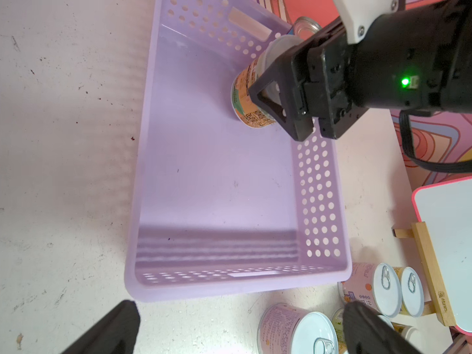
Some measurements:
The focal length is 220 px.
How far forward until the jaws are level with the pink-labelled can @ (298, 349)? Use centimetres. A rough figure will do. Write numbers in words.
seven centimetres
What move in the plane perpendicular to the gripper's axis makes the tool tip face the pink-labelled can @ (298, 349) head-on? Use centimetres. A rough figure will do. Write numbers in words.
six centimetres right, sixteen centimetres down
